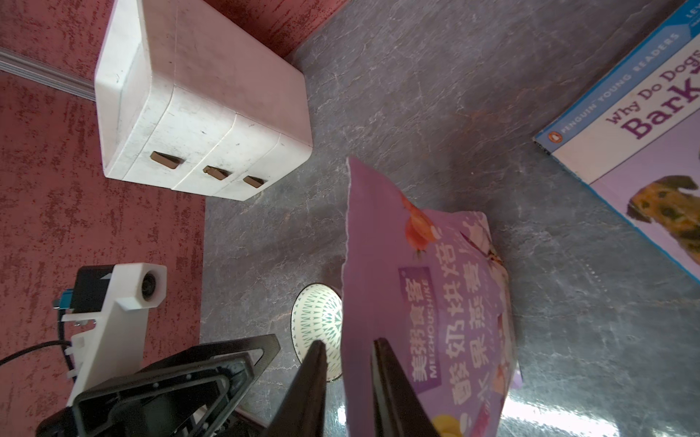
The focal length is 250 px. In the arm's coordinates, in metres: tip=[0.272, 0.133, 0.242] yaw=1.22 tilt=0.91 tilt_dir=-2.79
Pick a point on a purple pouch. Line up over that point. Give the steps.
Purple pouch: pixel (426, 296)
Going straight down, the gripper lands at: (350, 352)
Offset right in the picture: about 0.008 m
Offset up in the picture: about 0.016 m
Picture right, in the arm's axes = (cos(yaw), sin(yaw)) = (cos(1.22), sin(1.22)) = (0.344, 0.939)
Picture up, in the arm's axes = (-sin(yaw), cos(yaw)) = (-0.939, 0.344)
Move = offset right * picture right + offset up * picture up = 0.008 * (0.344, 0.939) + 0.016 * (-0.939, 0.344) = (-0.012, 0.013) m
New position = tip + move = (0.272, 0.133) + (-0.012, 0.013) = (0.260, 0.146) m
Length of the move = sqrt((-0.012)^2 + 0.013^2) = 0.018 m
Lined up before moving (within 0.02 m)? 0.018 < 0.02, so yes
